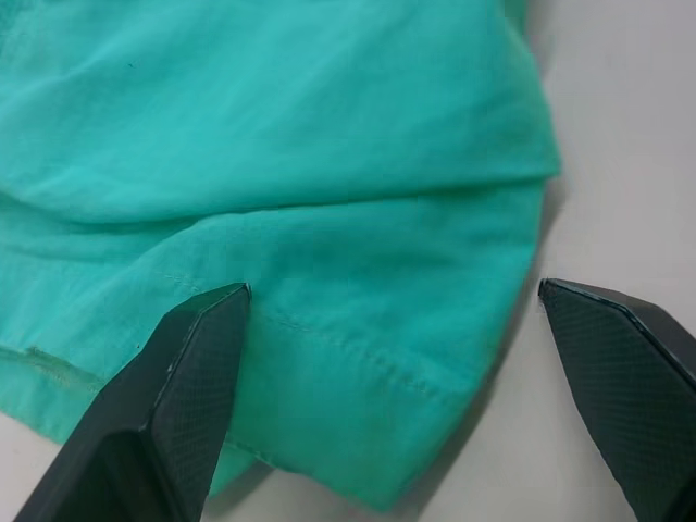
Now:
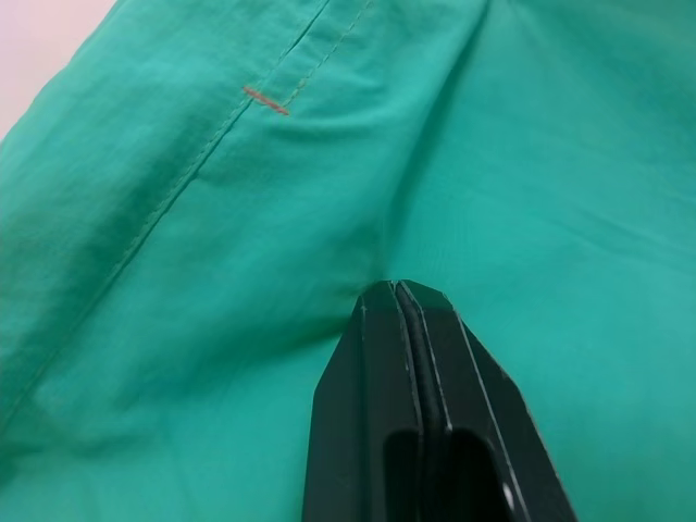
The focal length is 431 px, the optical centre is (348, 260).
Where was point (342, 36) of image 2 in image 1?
out of view
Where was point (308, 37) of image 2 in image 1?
out of view
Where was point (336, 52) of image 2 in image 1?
out of view
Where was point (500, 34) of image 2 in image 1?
out of view
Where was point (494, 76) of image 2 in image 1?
out of view
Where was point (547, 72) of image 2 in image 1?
out of view
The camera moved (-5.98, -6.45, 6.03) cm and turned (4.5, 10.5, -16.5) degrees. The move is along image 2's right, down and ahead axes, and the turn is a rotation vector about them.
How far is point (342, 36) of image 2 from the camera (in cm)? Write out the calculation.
Same point in image 1: out of view, so can't triangulate
Depth by eye ≈ 9.7 cm
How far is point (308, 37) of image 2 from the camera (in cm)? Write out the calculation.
Same point in image 1: out of view, so can't triangulate
Depth by eye ≈ 9.4 cm
